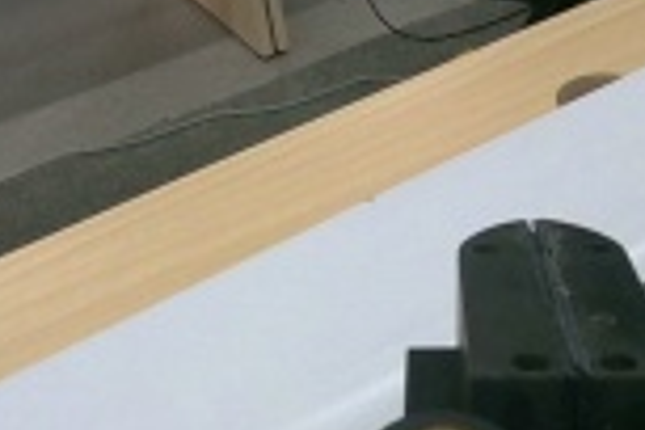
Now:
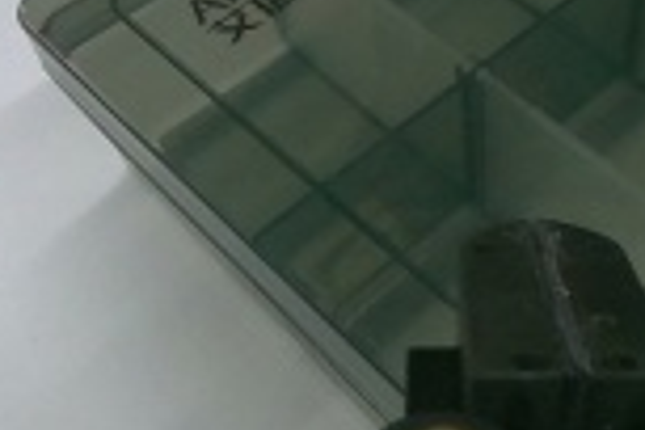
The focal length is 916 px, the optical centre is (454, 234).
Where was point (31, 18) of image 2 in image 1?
out of view
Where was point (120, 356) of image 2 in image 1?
out of view
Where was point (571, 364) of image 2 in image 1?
on the gripper
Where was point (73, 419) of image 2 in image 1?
out of view
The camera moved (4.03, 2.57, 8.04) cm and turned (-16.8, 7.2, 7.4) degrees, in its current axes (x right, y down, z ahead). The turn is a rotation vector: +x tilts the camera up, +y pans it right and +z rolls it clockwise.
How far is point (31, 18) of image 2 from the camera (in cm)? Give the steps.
In image 1: out of view, so can't triangulate
Depth by eye ≈ 17.0 cm
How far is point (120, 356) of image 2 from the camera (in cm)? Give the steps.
In image 1: out of view, so can't triangulate
Depth by eye ≈ 17.7 cm
